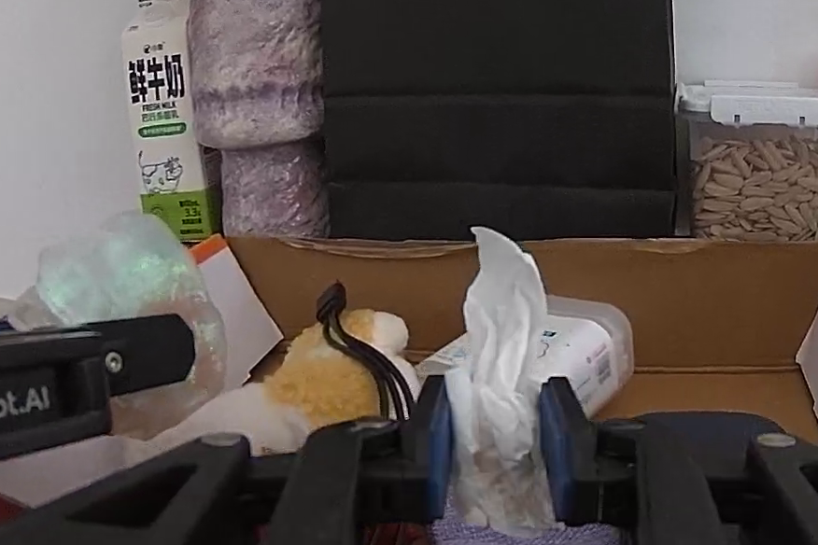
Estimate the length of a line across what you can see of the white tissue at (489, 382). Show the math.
Physical span ≈ 1.9 cm
Endpoints: (446, 384), (539, 380)
Span in pixels = √((539 - 446)² + (384 - 380)²) = 93 px
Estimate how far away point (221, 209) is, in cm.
61.6
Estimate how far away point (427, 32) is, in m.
0.470
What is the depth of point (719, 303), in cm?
32.5
